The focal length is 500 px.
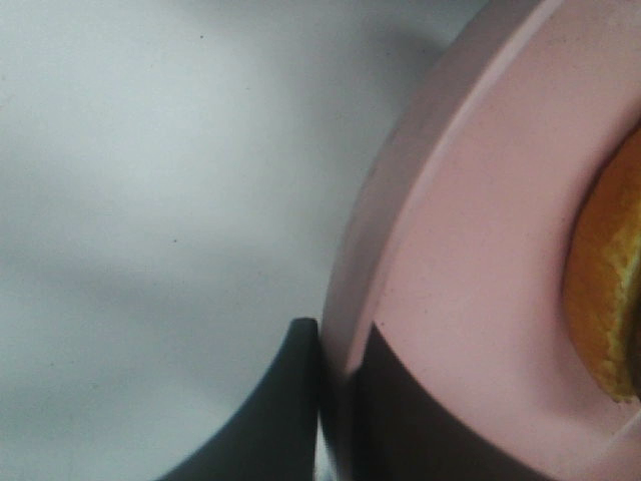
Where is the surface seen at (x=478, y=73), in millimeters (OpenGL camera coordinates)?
(24, 23, -78)

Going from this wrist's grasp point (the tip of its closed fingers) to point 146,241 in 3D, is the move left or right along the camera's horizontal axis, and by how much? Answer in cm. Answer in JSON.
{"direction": "left", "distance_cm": 6.7}

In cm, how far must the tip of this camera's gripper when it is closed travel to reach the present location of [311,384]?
2.9

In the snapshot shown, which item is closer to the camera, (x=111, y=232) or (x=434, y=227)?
(x=434, y=227)

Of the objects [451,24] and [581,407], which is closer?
[581,407]

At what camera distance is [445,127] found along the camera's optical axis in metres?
0.079

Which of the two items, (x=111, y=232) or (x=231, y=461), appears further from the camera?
(x=111, y=232)

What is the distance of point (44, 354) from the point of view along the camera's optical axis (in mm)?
188

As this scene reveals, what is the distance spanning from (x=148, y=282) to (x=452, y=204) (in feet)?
0.426

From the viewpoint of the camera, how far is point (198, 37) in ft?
0.575

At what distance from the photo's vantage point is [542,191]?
13.2 cm

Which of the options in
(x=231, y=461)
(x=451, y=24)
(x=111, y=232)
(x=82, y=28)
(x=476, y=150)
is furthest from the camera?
(x=451, y=24)

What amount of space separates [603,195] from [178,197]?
14.2 centimetres

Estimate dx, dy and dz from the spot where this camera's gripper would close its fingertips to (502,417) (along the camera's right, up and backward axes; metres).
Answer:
(0.053, -0.026, -0.029)

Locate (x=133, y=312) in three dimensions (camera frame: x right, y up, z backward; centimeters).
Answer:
(-7.4, -3.6, -19.9)

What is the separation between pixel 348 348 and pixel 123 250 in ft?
0.413

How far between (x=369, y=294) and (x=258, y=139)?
5.00 inches

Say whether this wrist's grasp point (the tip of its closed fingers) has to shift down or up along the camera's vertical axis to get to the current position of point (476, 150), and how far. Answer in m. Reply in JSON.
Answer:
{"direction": "up", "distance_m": 0.048}

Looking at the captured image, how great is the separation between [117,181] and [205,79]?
0.048 m

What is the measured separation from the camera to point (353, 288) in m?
0.090

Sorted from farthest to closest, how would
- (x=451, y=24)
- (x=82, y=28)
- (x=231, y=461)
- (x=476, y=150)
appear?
(x=451, y=24)
(x=82, y=28)
(x=476, y=150)
(x=231, y=461)

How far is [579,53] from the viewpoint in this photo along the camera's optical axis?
11.4cm

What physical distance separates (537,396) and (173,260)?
0.138 meters

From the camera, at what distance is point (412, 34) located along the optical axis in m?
0.218

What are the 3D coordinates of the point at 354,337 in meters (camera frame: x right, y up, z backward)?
(0.006, -0.021, -0.089)

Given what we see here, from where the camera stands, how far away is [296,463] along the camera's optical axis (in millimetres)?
63

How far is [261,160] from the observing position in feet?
0.667
